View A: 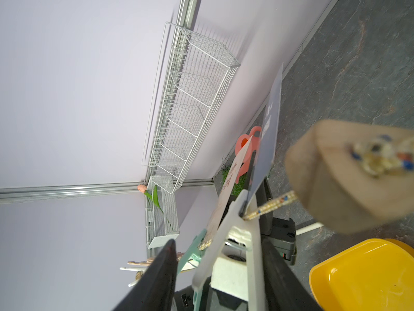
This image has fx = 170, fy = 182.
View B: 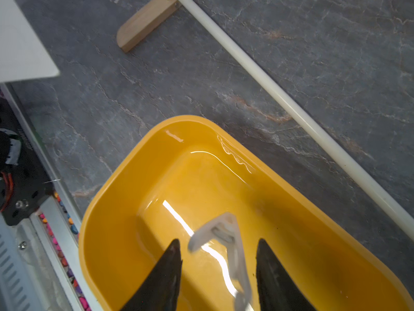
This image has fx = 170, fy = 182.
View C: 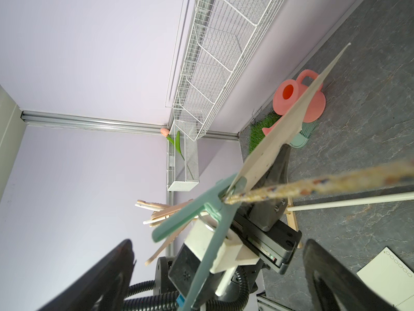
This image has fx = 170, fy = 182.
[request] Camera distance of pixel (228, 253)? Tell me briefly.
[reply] Roughly 4.7 inches from the viewpoint.
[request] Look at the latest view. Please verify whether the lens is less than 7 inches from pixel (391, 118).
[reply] No.
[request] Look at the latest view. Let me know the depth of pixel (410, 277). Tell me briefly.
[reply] It's roughly 12.3 inches from the lens.
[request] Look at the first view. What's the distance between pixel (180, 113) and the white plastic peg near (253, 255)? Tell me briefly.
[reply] 23.7 inches
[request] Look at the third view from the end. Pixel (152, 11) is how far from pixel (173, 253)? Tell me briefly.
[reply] Looks like 18.9 inches.
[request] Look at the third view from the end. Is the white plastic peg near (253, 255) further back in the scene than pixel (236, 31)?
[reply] No.
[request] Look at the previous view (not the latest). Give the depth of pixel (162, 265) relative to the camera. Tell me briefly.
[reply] Maybe 3.1 inches.
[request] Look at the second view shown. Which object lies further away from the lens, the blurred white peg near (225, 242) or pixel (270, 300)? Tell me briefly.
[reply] the blurred white peg near (225, 242)
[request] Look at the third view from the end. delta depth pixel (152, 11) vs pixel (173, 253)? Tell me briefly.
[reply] Around 12.1 inches deeper.
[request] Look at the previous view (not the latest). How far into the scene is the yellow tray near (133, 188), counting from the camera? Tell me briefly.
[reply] 7.7 inches from the camera.
